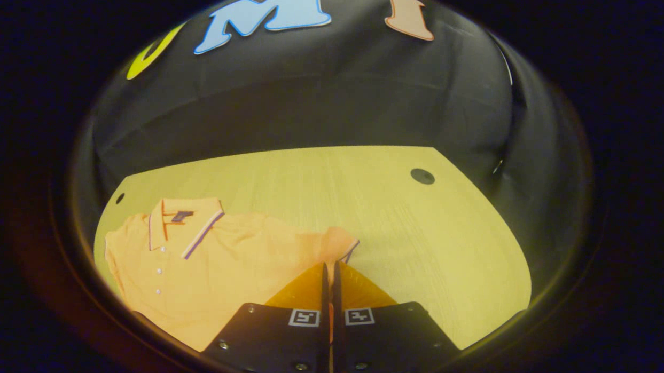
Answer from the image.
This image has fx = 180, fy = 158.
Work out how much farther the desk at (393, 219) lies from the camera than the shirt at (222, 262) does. 74 mm farther.
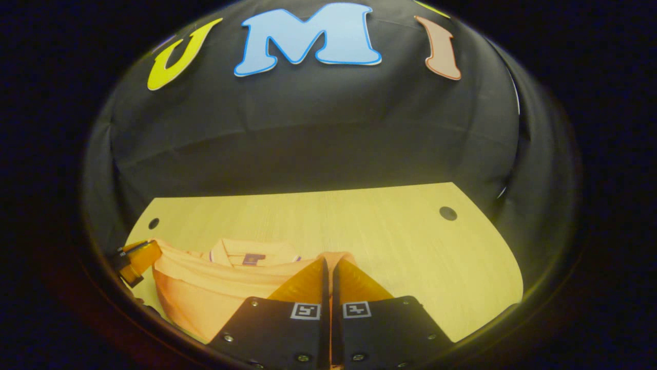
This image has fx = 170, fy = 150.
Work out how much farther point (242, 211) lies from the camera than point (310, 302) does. 270 mm farther.
